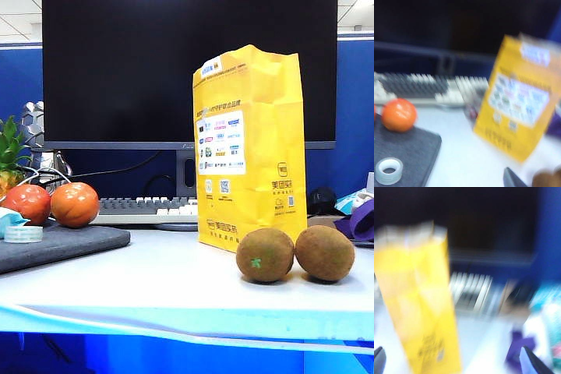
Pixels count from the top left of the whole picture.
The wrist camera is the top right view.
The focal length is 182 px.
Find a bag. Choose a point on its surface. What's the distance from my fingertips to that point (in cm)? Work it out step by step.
Where the fingertips would meet: at (433, 169), depth ≈ 9.5 cm
Bag: at (522, 101), depth ≈ 39.6 cm
Forward = object depth - fingertip depth = 39.6 - 9.5 = 30.1 cm
Right of the fingertips ≈ 16.3 cm
Down from the fingertips ≈ -2.9 cm
Straight-line distance = √(forward² + right² + down²) = √(30.1² + 16.3² + (-2.9)²) = 34.4 cm
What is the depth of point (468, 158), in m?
0.436
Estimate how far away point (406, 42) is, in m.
0.498
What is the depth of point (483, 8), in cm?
51.4
